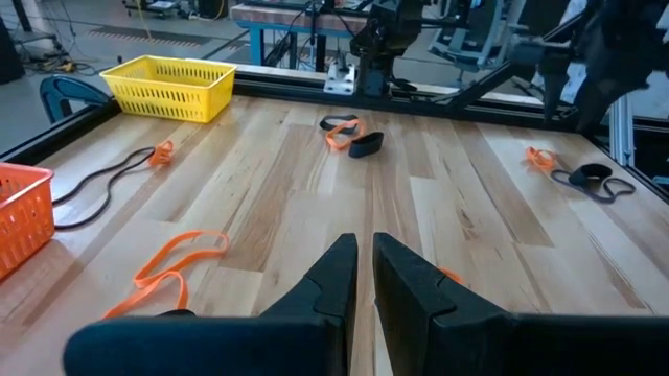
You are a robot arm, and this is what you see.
Operator: Horizontal and vertical move so the jaws point at the yellow basket located at (168,88)?
Robot: 23.1 cm to the left / 3.1 cm up
Operator: What distance is the orange basket located at (26,208) from the camera at?
Robot: 24.2 cm
Operator: Which way should the end effector shift to line up with the orange basket located at (26,208), left or right?
Robot: Left
Operator: How far does the arm still need to advance before the fingertips are even with the yellow basket located at (168,88)?
Robot: 36.3 cm
